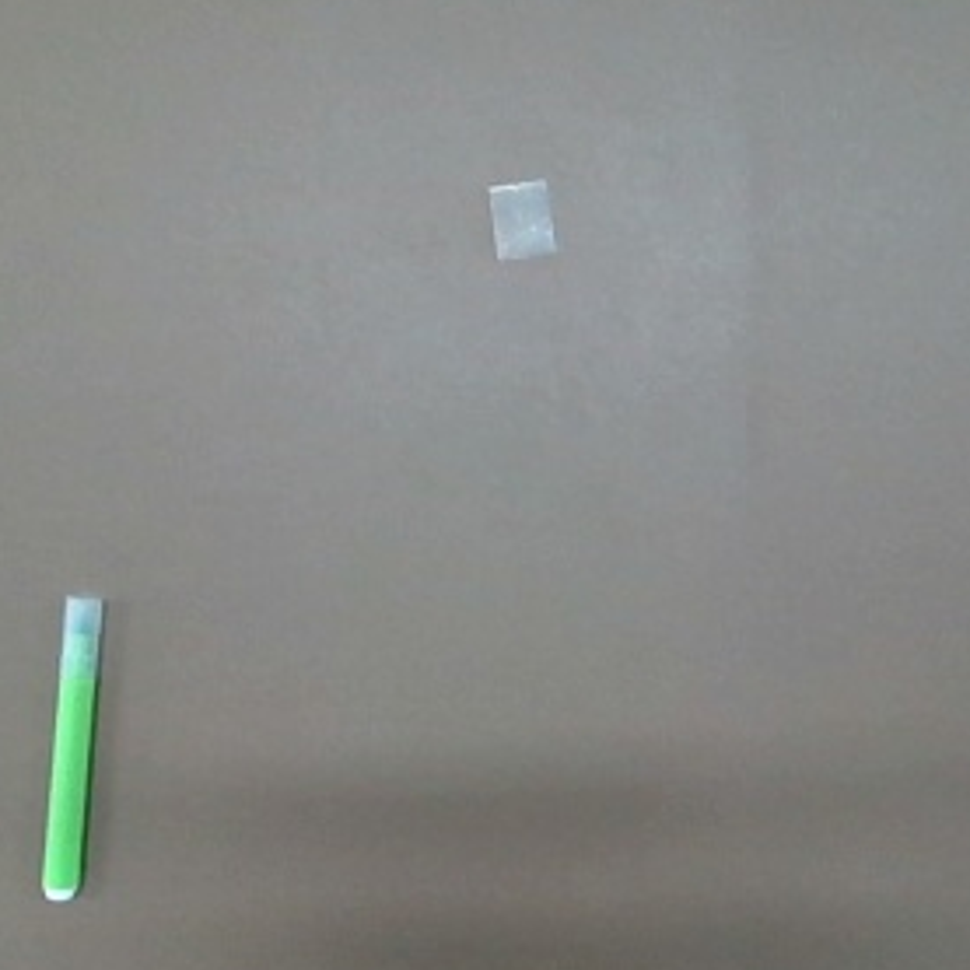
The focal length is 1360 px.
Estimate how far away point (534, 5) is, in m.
0.546
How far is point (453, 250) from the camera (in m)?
0.557
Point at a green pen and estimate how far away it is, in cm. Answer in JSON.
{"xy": [71, 747], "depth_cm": 58.3}
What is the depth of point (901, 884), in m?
0.562
